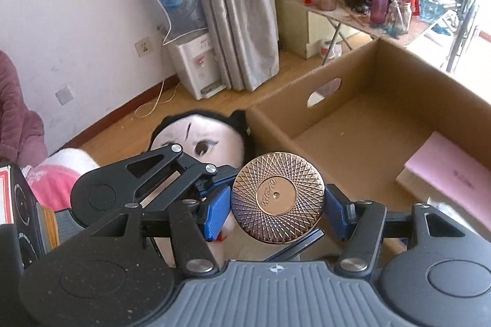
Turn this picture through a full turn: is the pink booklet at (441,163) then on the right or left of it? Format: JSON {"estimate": "right"}
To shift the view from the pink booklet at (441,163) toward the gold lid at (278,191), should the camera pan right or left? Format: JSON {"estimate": "left"}
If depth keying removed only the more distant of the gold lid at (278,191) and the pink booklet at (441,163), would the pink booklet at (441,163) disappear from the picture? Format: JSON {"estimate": "yes"}
